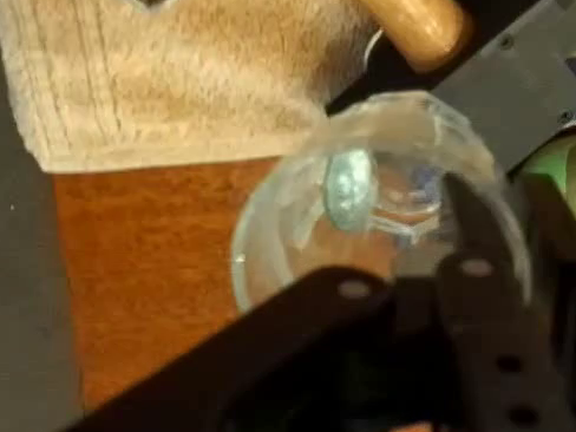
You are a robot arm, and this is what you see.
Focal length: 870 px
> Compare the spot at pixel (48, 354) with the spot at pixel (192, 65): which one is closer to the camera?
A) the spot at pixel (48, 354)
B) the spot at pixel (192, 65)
B
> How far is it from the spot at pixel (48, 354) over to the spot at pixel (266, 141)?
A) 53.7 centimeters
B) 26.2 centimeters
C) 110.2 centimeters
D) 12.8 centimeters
C
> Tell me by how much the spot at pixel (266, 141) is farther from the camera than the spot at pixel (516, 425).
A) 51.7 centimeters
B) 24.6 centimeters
B
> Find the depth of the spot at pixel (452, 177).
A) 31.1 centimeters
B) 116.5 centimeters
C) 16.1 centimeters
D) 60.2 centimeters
C
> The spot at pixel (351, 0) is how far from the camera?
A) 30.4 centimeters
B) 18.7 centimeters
A
